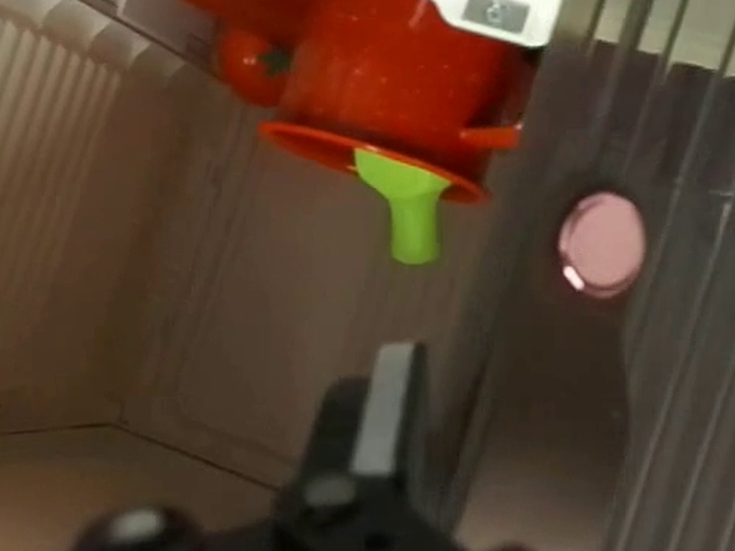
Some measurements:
[request] What is the depth value of point (374, 519) (meters)?
[reply] 0.113
[request] Using depth, how far is point (120, 418) from the red pot located at (396, 65) (meters)?
[reply] 0.361
[request] distance from camera to the red pot located at (396, 65) (meters)?
[reply] 0.377
[request] What depth would a depth sensor at the camera report for point (436, 36) (meters)?
[reply] 0.377
[request] What's the distance to point (92, 393) from the camera position (meters)?
[reply] 0.644
[request] Compare the depth of point (105, 62) and point (387, 440); which is closer to the camera?
[reply] point (387, 440)
